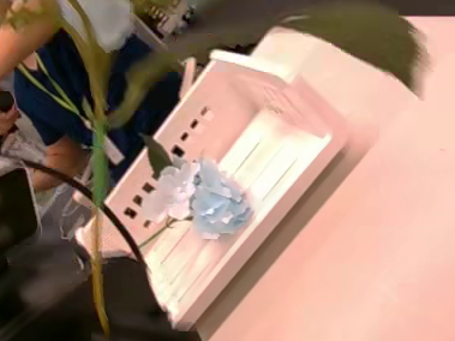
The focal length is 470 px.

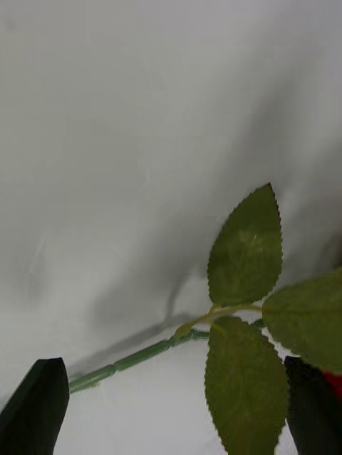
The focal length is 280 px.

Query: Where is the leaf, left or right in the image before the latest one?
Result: left
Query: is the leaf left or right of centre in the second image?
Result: right
